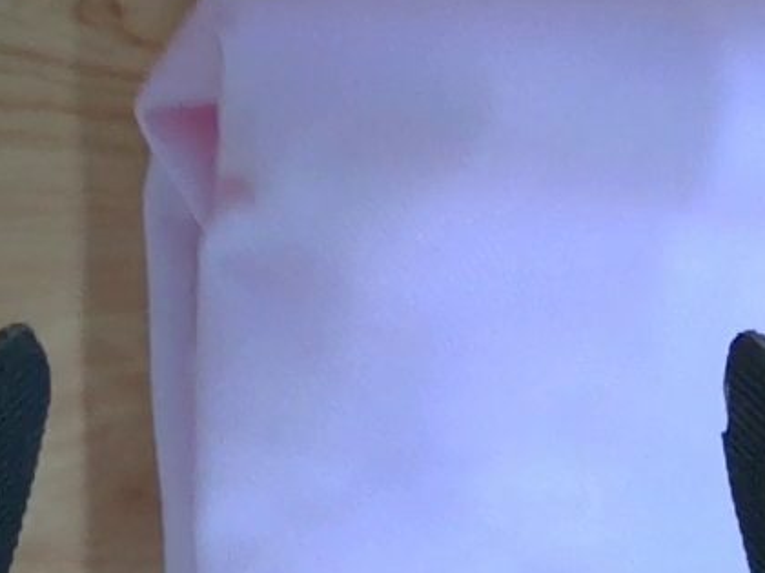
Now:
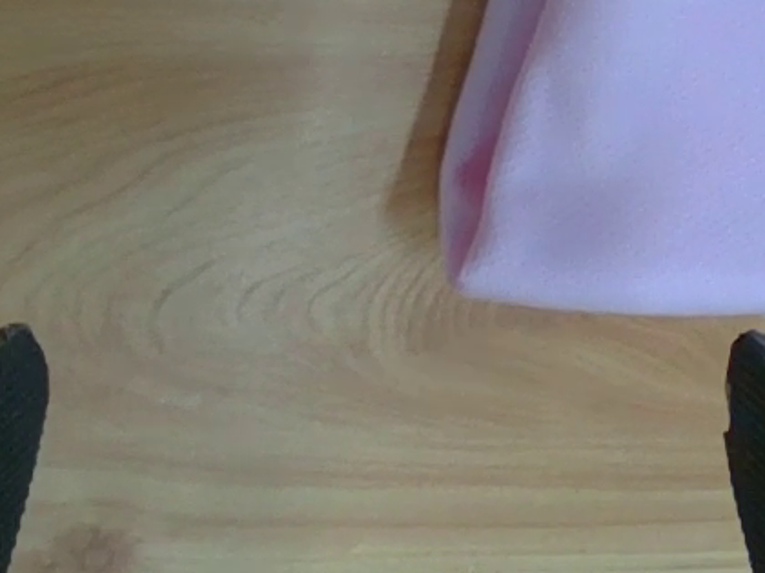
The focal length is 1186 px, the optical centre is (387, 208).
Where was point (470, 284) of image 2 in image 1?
out of view
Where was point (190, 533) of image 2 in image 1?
out of view
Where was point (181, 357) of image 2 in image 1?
out of view
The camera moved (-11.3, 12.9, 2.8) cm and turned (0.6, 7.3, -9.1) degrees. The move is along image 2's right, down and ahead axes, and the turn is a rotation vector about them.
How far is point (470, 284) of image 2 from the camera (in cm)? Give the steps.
Same point in image 1: out of view, so can't triangulate
Estimated depth ~ 21.3 cm
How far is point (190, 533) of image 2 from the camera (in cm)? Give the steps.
Same point in image 1: out of view, so can't triangulate
Estimated depth ~ 22.9 cm
